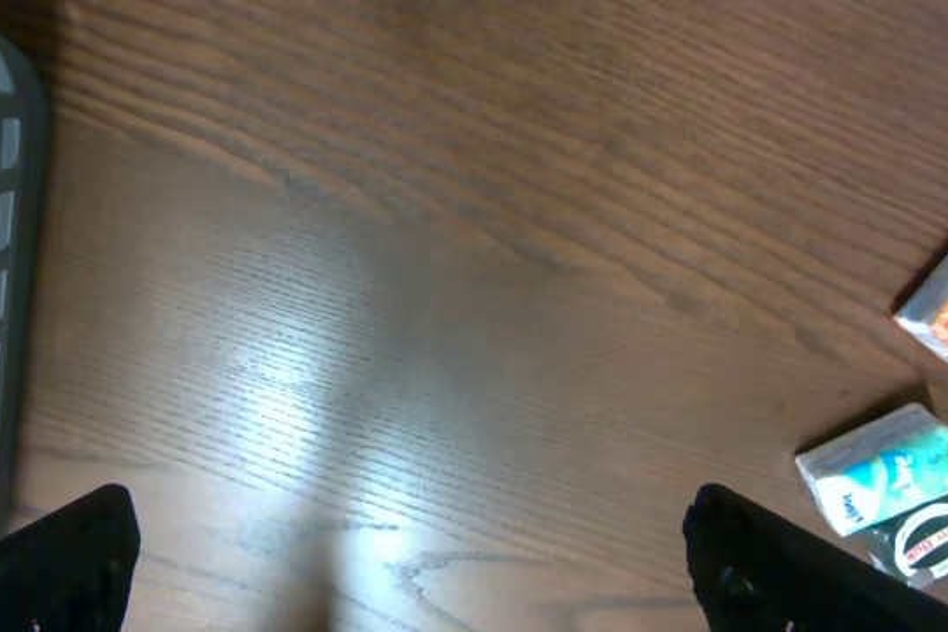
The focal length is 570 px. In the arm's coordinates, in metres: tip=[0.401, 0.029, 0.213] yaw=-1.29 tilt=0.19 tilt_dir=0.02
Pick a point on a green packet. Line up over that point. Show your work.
Green packet: at (876, 473)
Where the gripper would land: (382, 272)
Error right in the image ≈ 0.285 m
Error up in the image ≈ -0.113 m
Image right, in the arm's axes = (cos(yaw), sin(yaw)) = (cos(-1.29), sin(-1.29)) = (0.277, -0.961)
Image up, in the arm's axes = (-sin(yaw), cos(yaw)) = (0.961, 0.277)
Move = error right * image right + error up * image up = 0.285 * (0.277, -0.961) + (-0.113) * (0.961, 0.277) = (-0.030, -0.305) m
Target = tip + move = (0.401, 0.029) + (-0.030, -0.305) = (0.371, -0.276) m
Distance to move = sqrt((-0.030)^2 + (-0.305)^2) = 0.306 m
Lined up before moving (within 0.02 m)? 0.306 >= 0.02, so no
